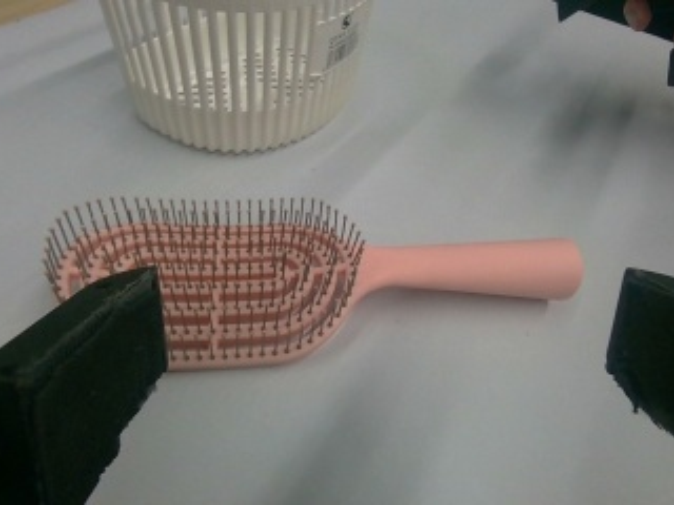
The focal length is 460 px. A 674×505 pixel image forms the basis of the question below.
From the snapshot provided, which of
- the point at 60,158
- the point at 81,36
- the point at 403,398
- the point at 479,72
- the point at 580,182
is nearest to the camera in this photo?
the point at 403,398

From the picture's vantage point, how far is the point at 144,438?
162mm

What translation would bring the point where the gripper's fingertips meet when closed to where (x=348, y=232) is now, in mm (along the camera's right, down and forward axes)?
(-6, -17, 124)

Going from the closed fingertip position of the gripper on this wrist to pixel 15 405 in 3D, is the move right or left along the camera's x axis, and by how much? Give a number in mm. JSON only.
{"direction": "left", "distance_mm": 50}

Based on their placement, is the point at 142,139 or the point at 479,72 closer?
the point at 142,139

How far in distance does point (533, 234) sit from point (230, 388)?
182 millimetres

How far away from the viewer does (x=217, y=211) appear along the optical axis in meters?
0.23

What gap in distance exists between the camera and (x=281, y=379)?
183 millimetres

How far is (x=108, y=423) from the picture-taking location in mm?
70

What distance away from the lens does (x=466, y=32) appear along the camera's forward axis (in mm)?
409

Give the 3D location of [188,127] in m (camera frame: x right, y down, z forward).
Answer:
(-0.080, -0.067, 0.245)

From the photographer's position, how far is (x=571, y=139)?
0.32m

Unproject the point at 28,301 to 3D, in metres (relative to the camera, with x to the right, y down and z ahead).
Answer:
(-0.128, 0.021, 0.190)

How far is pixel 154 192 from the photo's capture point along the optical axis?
0.24m

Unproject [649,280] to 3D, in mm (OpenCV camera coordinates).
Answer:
(54, 5, 77)

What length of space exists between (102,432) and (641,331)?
0.09 m

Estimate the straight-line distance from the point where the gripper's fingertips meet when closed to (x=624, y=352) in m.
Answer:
0.05

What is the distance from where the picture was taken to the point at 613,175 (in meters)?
0.30

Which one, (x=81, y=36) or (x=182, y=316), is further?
(x=81, y=36)

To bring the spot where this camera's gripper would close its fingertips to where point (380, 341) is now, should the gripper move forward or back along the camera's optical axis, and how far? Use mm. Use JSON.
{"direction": "forward", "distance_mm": 86}

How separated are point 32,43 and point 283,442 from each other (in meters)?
0.31

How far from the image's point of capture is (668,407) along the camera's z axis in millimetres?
73

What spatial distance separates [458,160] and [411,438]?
17.9 centimetres

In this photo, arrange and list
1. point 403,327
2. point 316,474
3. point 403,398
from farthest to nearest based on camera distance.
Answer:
point 403,327 → point 403,398 → point 316,474

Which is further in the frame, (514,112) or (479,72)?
(479,72)

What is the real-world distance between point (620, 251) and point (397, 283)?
5.79 inches

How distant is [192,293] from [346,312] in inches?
2.49
